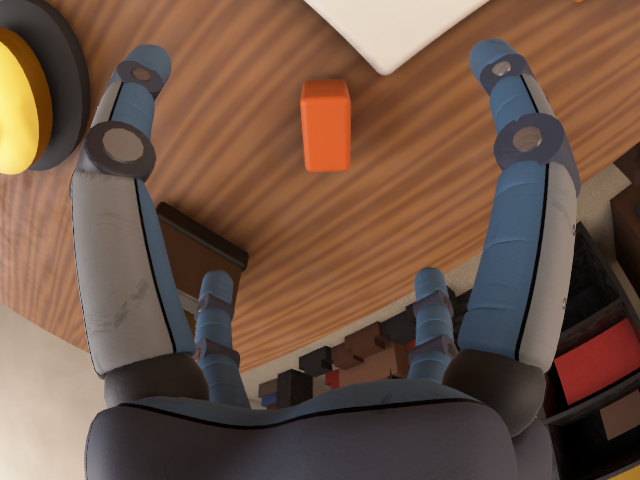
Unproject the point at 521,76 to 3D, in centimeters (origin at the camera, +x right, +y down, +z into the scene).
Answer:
(5.4, -4.4, 6.7)

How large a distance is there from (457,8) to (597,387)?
1.52 metres

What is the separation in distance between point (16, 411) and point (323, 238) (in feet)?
8.62

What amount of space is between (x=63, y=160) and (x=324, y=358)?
1.91 m

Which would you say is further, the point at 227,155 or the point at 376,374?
the point at 376,374

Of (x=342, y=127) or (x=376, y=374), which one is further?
(x=376, y=374)

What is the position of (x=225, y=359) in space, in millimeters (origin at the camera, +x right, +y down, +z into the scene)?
(-39, 49, 123)

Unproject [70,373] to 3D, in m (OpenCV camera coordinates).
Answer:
(-1.891, 1.012, 1.780)

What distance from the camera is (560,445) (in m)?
0.99

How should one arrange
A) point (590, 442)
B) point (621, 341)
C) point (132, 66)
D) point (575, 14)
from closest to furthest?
point (132, 66) → point (575, 14) → point (621, 341) → point (590, 442)

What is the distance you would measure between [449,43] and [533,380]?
203 mm

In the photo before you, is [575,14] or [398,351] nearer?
[575,14]

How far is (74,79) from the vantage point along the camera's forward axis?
6.34 inches

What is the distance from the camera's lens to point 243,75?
0.614ft

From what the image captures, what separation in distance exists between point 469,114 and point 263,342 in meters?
0.38

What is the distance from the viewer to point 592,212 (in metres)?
1.18

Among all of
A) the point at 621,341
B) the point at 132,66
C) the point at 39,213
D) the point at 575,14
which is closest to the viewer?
the point at 132,66

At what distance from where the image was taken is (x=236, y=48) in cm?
17.4

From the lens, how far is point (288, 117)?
0.690 ft

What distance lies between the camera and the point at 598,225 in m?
1.24

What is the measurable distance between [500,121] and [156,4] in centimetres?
20.5

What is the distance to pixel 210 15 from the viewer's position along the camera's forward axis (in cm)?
15.7

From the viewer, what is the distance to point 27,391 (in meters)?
1.44
